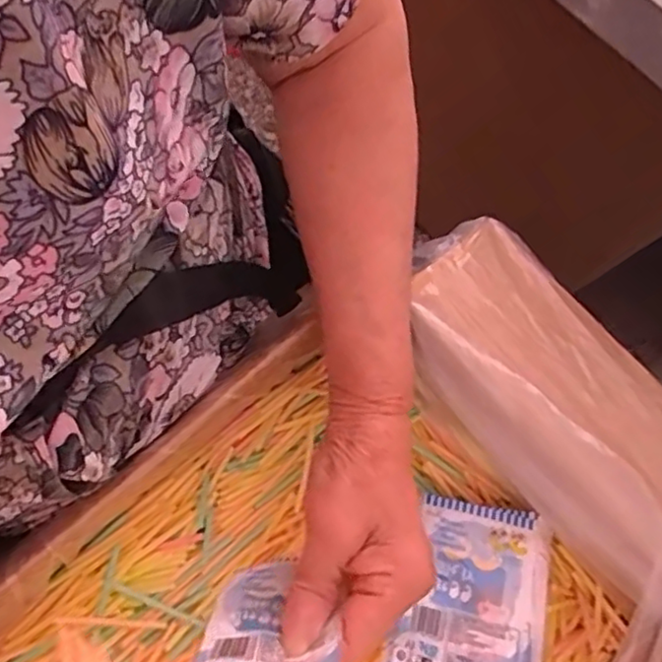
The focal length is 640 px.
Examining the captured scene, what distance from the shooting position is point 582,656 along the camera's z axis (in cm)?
38.7

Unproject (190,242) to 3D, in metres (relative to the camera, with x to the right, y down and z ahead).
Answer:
(-0.072, -0.045, 0.324)

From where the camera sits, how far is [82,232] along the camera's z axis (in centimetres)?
22.8

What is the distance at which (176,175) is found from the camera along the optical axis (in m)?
0.265

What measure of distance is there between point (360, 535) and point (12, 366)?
0.535 feet

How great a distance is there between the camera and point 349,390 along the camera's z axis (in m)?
0.321

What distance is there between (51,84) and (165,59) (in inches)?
2.55

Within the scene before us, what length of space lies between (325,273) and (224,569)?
0.186 metres

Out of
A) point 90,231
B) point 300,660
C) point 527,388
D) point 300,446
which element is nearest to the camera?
point 90,231

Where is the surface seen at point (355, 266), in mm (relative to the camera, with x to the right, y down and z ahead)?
(12, -32, 321)

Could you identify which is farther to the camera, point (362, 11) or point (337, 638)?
point (362, 11)

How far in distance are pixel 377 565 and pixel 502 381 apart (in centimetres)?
12.5

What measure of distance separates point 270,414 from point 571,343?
191 mm

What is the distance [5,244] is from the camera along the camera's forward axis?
0.704 feet

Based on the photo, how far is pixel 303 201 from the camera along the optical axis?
0.343 meters

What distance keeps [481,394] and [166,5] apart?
0.248m

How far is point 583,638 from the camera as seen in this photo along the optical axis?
1.282ft

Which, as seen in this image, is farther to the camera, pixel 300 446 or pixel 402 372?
pixel 300 446

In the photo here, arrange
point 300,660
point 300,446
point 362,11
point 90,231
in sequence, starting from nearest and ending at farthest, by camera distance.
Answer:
point 90,231 < point 300,660 < point 362,11 < point 300,446

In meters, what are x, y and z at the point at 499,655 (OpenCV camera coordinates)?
(0.093, 0.180, 0.361)

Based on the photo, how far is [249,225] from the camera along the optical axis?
40.5 cm

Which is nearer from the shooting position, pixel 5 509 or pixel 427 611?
pixel 5 509

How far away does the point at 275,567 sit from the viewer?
33.5 centimetres
